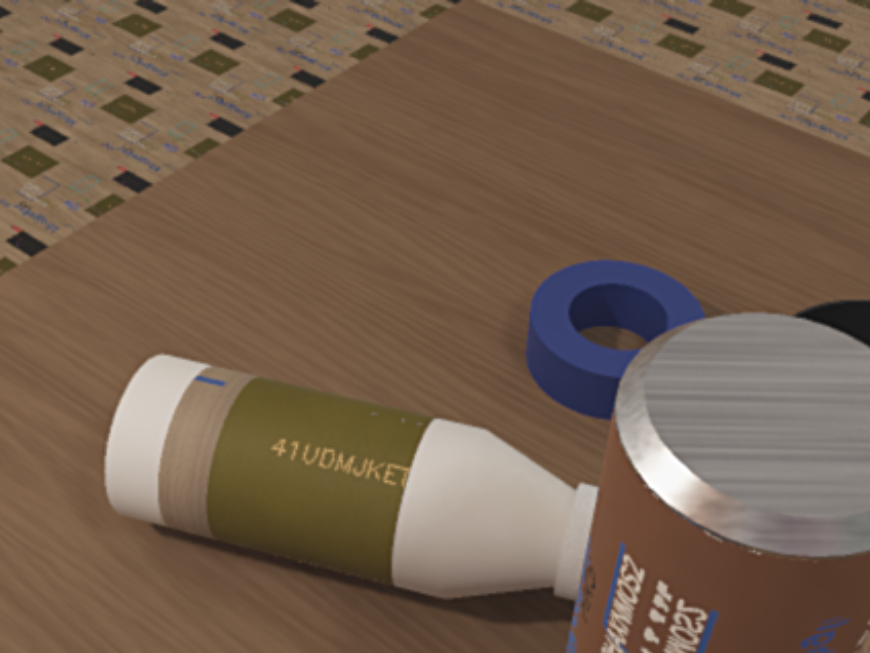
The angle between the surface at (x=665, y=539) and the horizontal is 90°.
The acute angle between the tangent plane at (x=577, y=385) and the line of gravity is 0°.
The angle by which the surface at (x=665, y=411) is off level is 0°.
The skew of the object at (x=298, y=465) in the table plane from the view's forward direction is 75°.
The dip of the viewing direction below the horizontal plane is 42°.
